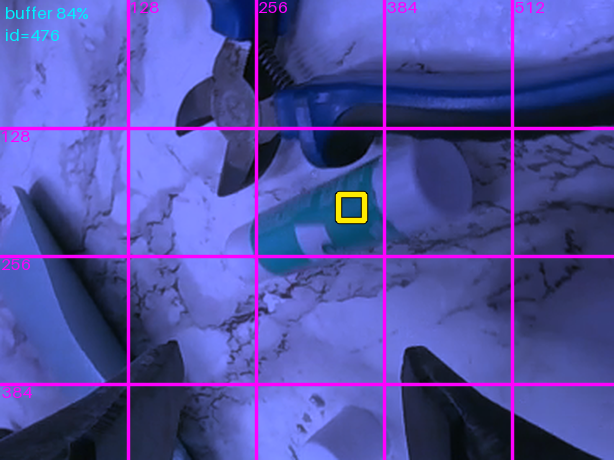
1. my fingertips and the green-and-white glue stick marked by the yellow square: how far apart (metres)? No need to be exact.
It measures 0.04 m.
